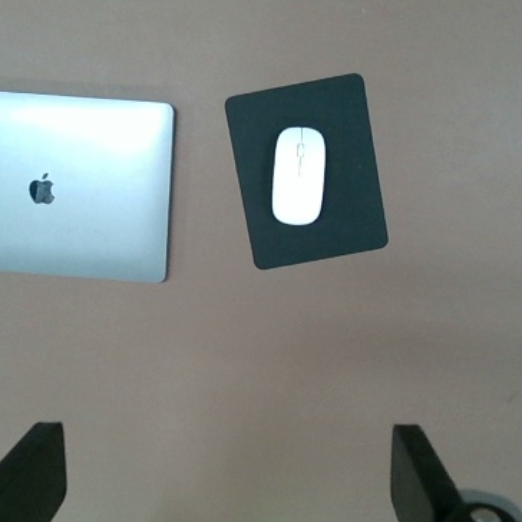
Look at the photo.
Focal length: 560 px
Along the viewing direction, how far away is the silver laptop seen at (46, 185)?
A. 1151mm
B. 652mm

B.

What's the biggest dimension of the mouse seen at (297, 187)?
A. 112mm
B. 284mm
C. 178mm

A.

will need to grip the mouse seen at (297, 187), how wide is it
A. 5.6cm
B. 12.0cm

A.

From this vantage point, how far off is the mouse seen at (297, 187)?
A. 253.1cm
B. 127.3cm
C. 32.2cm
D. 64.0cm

D.

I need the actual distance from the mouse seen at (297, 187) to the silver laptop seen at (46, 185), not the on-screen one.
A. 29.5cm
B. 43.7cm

A.

